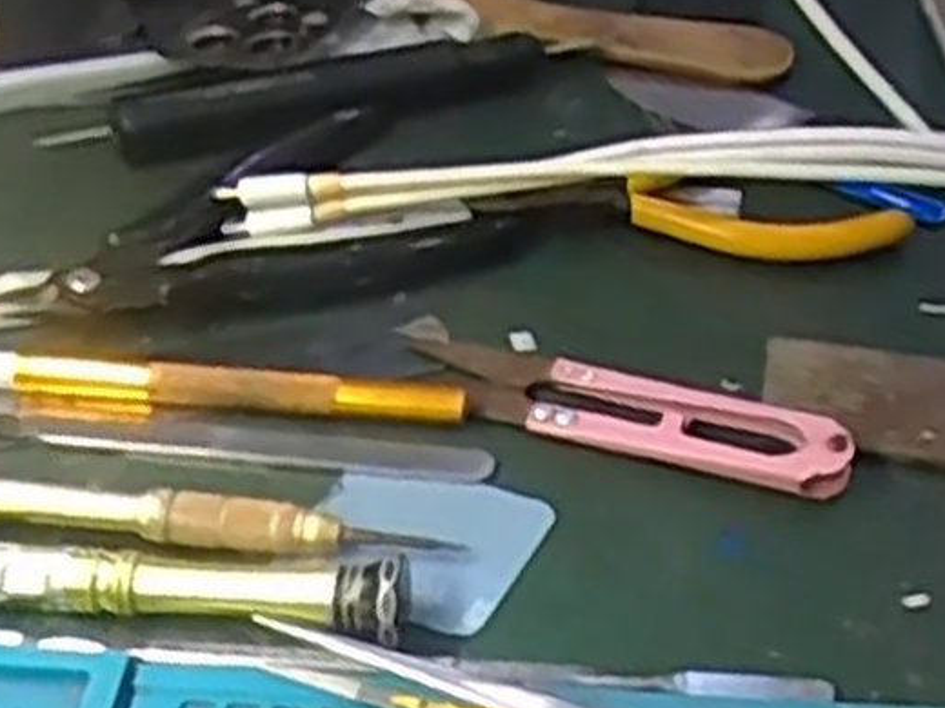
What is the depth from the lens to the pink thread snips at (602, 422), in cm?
31.5
